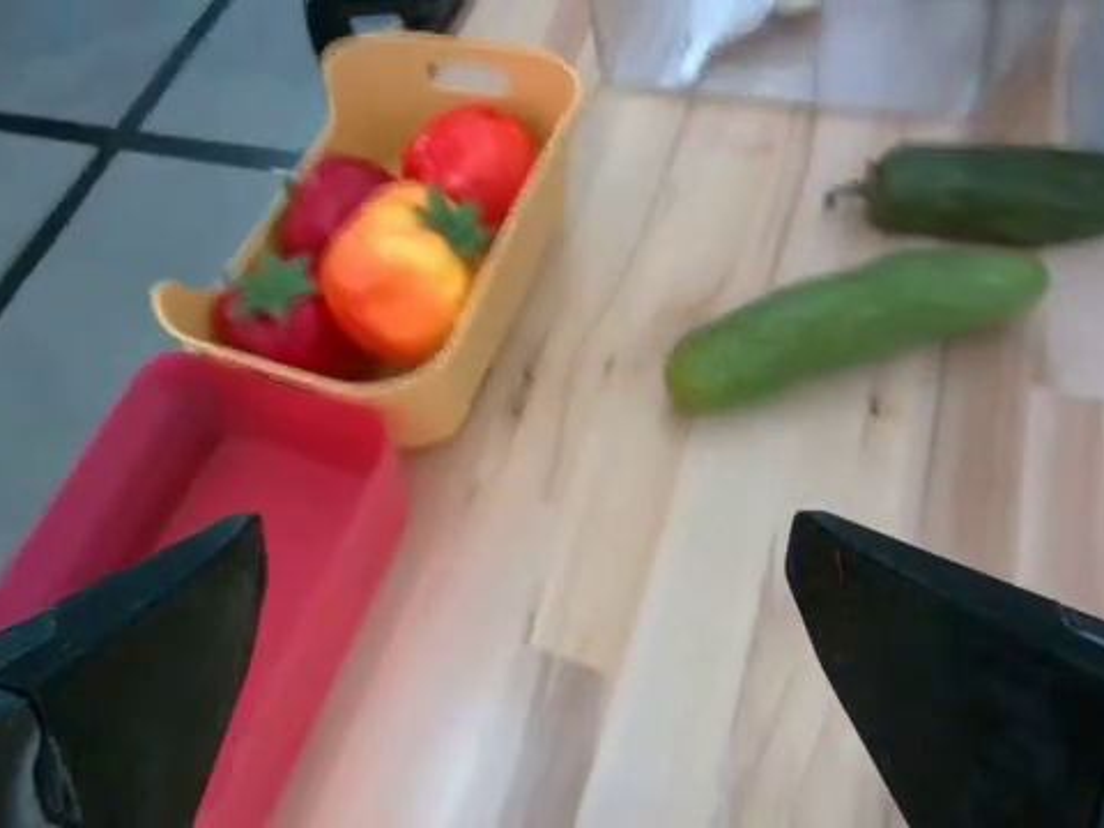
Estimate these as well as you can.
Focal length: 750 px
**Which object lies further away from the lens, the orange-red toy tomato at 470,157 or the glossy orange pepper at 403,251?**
the orange-red toy tomato

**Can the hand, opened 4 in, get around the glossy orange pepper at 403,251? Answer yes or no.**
yes

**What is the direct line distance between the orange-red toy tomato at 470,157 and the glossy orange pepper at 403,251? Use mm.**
roughly 90 mm

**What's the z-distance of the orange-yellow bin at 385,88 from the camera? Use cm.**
roughly 40.7 cm

